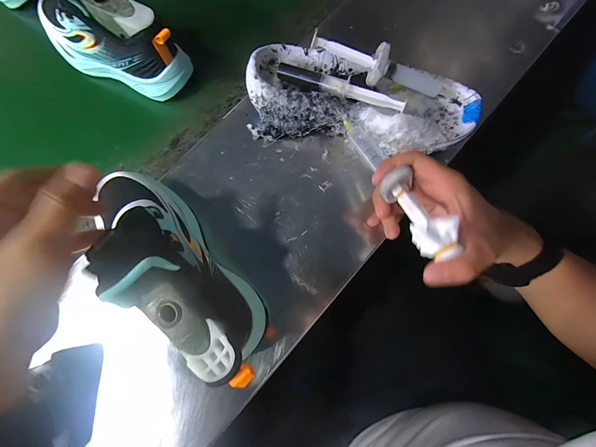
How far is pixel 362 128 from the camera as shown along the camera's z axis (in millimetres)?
296

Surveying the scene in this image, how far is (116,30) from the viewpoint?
0.30m

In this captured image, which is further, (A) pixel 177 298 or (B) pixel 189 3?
(B) pixel 189 3

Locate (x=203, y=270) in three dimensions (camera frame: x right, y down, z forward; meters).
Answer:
(-0.076, 0.038, 0.220)

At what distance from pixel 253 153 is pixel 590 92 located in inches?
51.50

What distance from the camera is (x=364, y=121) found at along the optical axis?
0.29 metres

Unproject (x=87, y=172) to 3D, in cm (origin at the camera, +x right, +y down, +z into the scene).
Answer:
(-12.7, -3.1, 16.5)

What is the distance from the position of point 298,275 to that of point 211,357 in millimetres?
128

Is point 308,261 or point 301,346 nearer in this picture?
point 308,261

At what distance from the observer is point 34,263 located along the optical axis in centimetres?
14.0

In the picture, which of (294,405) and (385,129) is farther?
(294,405)

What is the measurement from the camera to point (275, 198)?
31.0cm

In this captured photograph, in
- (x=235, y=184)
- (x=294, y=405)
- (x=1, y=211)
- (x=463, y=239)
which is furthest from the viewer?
(x=294, y=405)

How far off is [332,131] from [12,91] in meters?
0.77

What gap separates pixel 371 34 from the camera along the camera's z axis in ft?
2.18

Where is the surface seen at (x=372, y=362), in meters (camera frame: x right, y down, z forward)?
(0.120, 0.222, 0.439)

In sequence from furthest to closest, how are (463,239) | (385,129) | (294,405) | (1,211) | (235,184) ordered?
1. (294,405)
2. (235,184)
3. (385,129)
4. (463,239)
5. (1,211)

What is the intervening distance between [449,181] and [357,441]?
12.90 inches

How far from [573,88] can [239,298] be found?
1.42m

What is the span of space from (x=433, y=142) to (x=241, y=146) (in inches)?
8.29

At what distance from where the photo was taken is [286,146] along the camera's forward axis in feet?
1.06

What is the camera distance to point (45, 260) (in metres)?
0.14

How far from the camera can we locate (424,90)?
0.978ft
